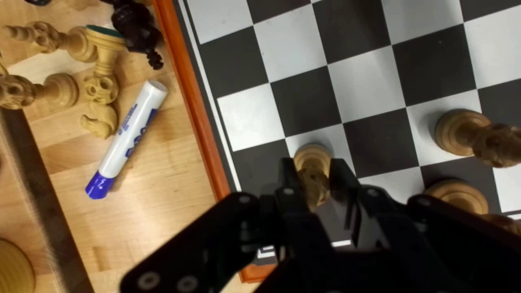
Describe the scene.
A black gripper reaches over a black-and-white checkered board with a reddish-brown edge, where several wooden chess pieces stand. To the left, a white marker with a blue cap lies on a light wooden surface. More chess pieces, mostly light with one dark, lie near the top left.
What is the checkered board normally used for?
Playing chess
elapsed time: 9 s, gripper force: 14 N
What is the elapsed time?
The elapsed time is 9 s.
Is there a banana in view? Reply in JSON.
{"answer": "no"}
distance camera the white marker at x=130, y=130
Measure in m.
~0.244 m
